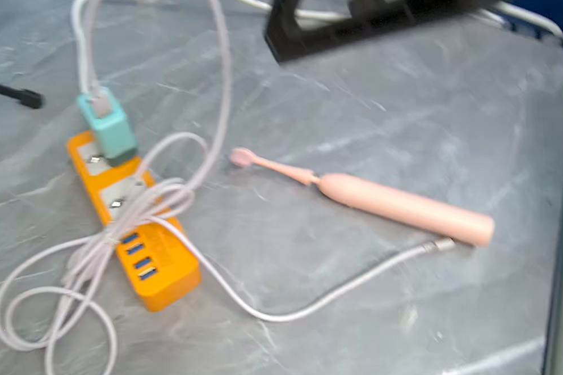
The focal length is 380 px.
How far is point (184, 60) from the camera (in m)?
0.430
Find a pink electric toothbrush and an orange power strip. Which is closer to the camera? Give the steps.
Pink electric toothbrush: at (356, 193), depth ≈ 32.0 cm
Orange power strip: at (159, 264), depth ≈ 27.5 cm
Depths: 27.5 < 32.0
Closer to the camera: orange power strip
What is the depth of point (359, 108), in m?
0.394
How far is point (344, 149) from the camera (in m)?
0.367
